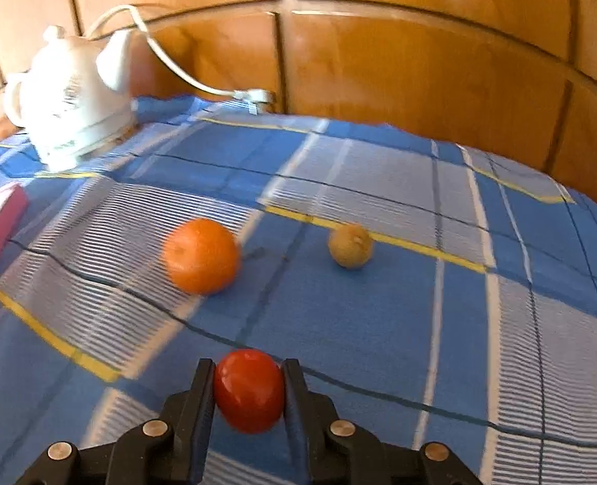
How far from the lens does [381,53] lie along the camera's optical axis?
0.336 meters

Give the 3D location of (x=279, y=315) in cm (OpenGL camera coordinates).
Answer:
(-0.9, -3.8, -16.1)

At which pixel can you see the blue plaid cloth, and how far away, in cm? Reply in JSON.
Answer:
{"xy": [357, 336], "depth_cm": 15.3}

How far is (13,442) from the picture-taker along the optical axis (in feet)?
0.269

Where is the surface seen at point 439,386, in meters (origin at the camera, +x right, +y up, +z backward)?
(0.071, -0.066, -0.131)

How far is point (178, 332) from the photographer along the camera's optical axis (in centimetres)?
14.8

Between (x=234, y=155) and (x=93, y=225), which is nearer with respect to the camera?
(x=93, y=225)

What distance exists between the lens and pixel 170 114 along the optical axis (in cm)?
42.3

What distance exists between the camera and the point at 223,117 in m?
0.387

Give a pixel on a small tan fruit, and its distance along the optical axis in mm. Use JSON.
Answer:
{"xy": [351, 246], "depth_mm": 178}

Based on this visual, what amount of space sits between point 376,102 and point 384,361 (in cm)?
34.5

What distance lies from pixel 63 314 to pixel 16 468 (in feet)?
0.323

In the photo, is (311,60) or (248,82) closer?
(311,60)

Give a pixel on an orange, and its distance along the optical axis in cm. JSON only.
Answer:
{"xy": [202, 256], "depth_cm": 15.1}

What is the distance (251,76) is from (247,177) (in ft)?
0.751

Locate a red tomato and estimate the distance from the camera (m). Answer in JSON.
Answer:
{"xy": [249, 396], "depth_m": 0.095}

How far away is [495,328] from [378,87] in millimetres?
323

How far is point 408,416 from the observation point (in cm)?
12.0

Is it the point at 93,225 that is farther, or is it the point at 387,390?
the point at 93,225

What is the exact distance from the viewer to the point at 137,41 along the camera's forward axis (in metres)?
0.394

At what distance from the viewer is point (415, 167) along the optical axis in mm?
291
